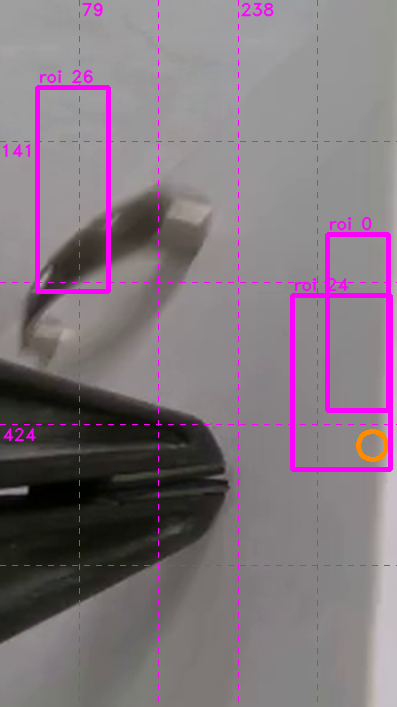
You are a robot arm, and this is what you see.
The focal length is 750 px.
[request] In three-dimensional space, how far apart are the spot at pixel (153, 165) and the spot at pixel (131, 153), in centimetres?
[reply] Around 3.7cm.
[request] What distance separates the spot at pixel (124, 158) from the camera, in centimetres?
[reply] Around 112.2cm.
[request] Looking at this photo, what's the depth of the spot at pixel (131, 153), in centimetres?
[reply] Around 112.9cm.
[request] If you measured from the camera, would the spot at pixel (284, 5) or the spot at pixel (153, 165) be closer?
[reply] The spot at pixel (153, 165).
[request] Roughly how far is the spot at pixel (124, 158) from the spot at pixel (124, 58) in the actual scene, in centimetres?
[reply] Around 16.2cm.
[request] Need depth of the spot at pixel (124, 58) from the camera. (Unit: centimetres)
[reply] Around 116.4cm.
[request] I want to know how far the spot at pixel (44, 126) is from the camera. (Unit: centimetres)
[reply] Around 107.8cm.
